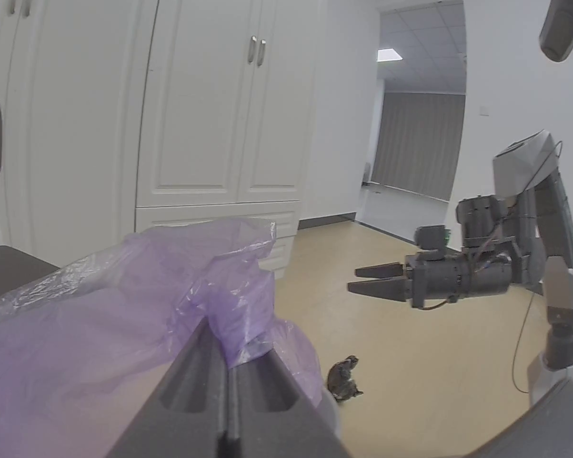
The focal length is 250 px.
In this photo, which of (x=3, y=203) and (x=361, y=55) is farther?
(x=361, y=55)

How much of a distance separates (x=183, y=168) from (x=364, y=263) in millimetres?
1431

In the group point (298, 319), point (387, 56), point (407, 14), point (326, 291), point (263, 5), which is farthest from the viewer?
point (387, 56)

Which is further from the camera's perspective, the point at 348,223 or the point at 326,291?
the point at 348,223

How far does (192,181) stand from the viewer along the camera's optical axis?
2.629ft

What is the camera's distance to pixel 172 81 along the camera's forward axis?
2.026 feet

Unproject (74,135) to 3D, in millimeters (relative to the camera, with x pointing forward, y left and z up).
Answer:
(477, 572, 245)

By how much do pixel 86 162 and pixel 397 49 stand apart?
5.284 meters

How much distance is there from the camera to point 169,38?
553 mm

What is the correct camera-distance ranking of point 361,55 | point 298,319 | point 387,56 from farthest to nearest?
point 387,56
point 361,55
point 298,319

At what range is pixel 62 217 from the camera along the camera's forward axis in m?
0.531

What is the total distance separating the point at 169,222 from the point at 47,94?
0.543 meters

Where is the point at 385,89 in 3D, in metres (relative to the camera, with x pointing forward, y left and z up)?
(5.932, -2.827, 3.577)

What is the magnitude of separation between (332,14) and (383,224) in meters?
2.286

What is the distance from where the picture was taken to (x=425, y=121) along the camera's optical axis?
18.056 feet

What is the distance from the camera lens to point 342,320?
1.128 m

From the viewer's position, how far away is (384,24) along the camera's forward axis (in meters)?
3.054

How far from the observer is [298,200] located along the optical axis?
1.217m

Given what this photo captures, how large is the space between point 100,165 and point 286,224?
0.868 metres

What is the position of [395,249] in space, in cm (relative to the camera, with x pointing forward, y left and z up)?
(219.3, -96.9, -19.3)

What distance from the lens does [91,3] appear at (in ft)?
1.153

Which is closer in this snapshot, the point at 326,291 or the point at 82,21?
the point at 82,21

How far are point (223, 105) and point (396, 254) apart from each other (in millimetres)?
1824
